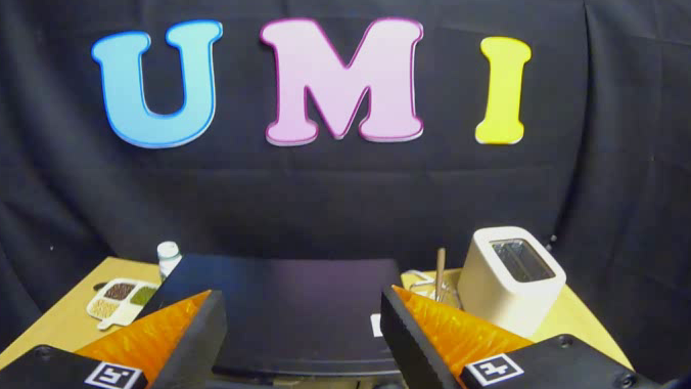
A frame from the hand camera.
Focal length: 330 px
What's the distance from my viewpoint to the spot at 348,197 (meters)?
around 0.849m
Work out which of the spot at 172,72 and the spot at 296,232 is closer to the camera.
the spot at 172,72
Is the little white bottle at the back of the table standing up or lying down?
Standing upright
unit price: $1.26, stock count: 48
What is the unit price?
$1.26
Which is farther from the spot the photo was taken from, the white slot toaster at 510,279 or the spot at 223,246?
the spot at 223,246
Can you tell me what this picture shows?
A gripper with orange-lined fingers reaches toward a table holding a dark flat panel, a white boxy item with a slot, a small bottle and a divided tray, with big colourful letters on a black cloth behind.
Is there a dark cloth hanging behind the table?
Yes, a black cloth covers the background.
